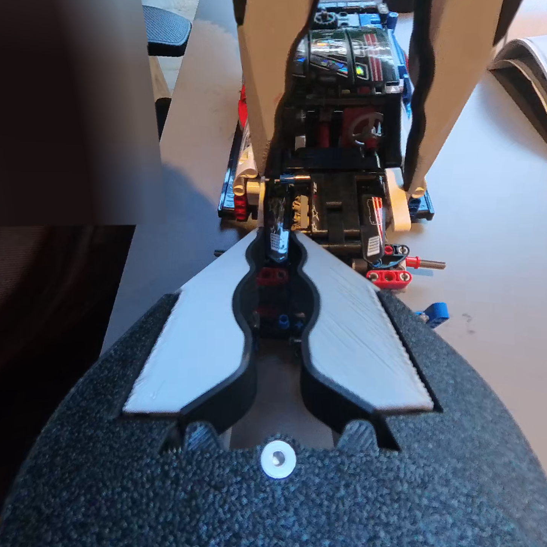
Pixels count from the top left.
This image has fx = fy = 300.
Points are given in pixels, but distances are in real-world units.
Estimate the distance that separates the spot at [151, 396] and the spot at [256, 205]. 14.5 centimeters
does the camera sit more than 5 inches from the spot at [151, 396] no
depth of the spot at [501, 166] 22.2 centimeters
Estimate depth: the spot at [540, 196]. 20.9 centimeters
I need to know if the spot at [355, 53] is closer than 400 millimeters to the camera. yes
